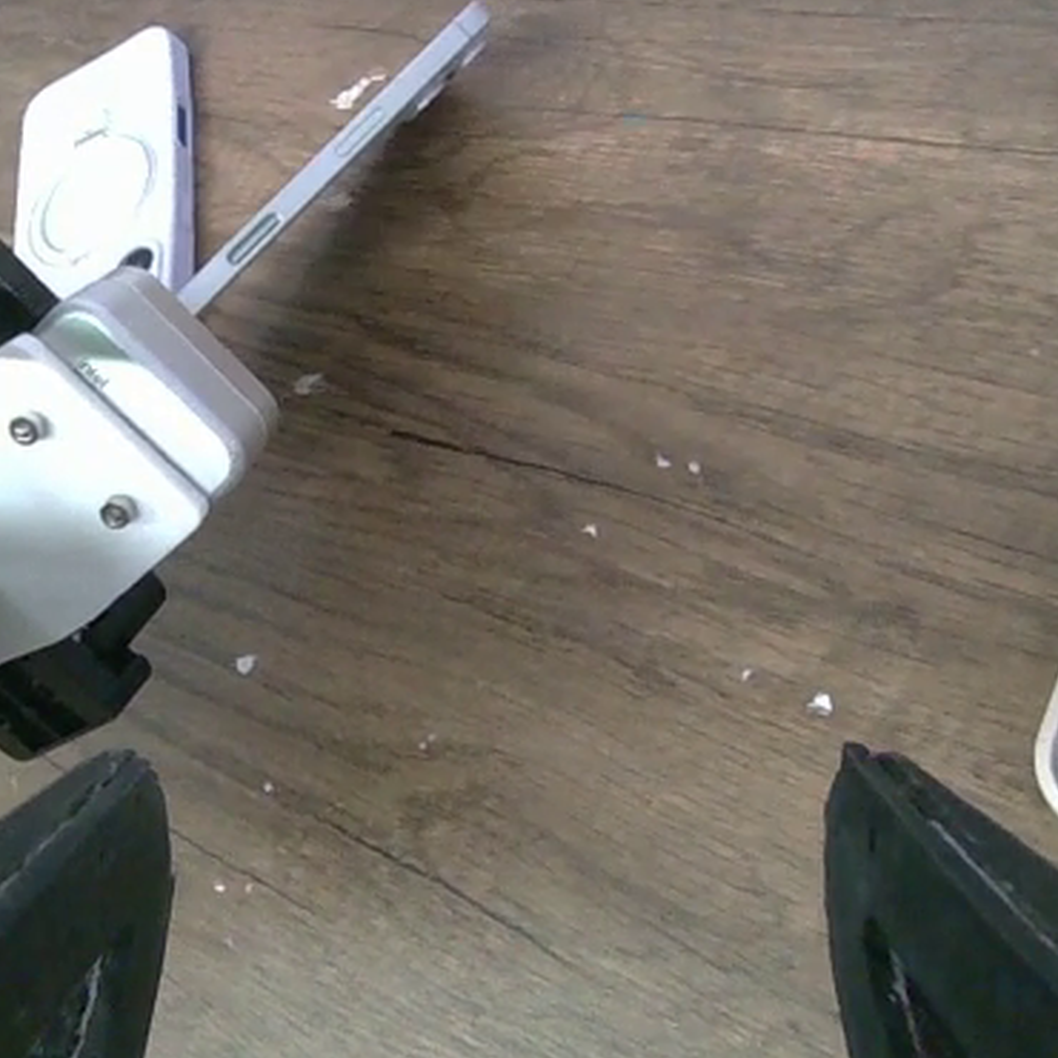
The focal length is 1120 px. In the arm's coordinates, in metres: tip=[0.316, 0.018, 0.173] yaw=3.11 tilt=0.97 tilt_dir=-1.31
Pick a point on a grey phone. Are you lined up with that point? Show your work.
Grey phone: at (338, 161)
Where the gripper would land if lowered straight down: (803, 920)
Offset right in the image ~ -0.093 m
Offset up in the image ~ 0.186 m
Image right, in the arm's axes = (cos(yaw), sin(yaw)) = (cos(3.11), sin(3.11)) = (-1.000, 0.032)
Image up, in the arm's axes = (-sin(yaw), cos(yaw)) = (-0.032, -1.000)
Move = offset right * image right + offset up * image up = -0.093 * (-1.000, 0.032) + 0.186 * (-0.032, -1.000) = (0.087, -0.189) m
Goal = tip + move = (0.316, 0.018) + (0.087, -0.189) = (0.403, -0.171) m
Distance to move = sqrt(0.087**2 + (-0.189)**2) = 0.208 m
Lined up (within 0.02 m)? 0.208 >= 0.02, so no
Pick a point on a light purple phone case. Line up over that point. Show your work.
Light purple phone case: at (110, 161)
Where the gripper would land if lowered straight down: (803, 920)
Offset right in the image ~ -0.217 m
Offset up in the image ~ 0.257 m
Image right, in the arm's axes = (cos(yaw), sin(yaw)) = (cos(3.11), sin(3.11)) = (-1.000, 0.032)
Image up, in the arm's axes = (-sin(yaw), cos(yaw)) = (-0.032, -1.000)
Move = offset right * image right + offset up * image up = -0.217 * (-1.000, 0.032) + 0.257 * (-0.032, -1.000) = (0.209, -0.264) m
Goal = tip + move = (0.316, 0.018) + (0.209, -0.264) = (0.525, -0.246) m
Distance to move = sqrt(0.209**2 + (-0.264)**2) = 0.337 m
Lined up before the move (within 0.02 m)? 0.337 >= 0.02, so no
